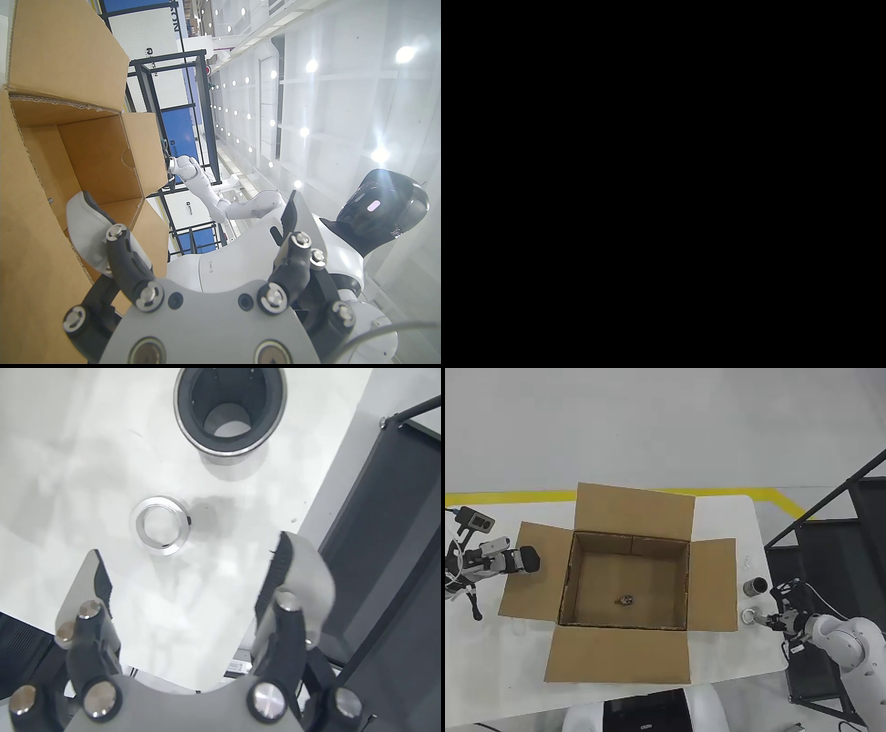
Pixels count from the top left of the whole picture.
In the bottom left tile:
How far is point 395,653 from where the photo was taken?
1.466ft

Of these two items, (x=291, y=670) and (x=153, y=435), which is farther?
(x=153, y=435)

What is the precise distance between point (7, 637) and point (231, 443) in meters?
0.74

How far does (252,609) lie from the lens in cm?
20.5

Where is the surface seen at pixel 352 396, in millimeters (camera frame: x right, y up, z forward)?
(91, 105, 156)

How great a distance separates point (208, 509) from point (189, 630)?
0.385ft

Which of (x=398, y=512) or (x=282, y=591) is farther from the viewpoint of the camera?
(x=398, y=512)

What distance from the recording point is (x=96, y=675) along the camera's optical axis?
62mm

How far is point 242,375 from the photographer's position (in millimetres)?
108

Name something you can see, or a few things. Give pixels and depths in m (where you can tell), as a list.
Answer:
- silver ring [137,530]
- upright dark hollow cylinder [194,402]: 0.105 m

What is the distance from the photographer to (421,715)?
1.609ft

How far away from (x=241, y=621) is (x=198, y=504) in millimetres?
114

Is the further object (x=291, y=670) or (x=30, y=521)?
(x=30, y=521)

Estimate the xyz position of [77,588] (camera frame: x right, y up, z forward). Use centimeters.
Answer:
(-6.3, -1.7, 8.9)

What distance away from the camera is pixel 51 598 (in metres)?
0.21

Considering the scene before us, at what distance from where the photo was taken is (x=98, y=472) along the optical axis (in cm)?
17.3

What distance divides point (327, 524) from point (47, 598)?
801 millimetres

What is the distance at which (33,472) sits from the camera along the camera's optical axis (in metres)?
0.17
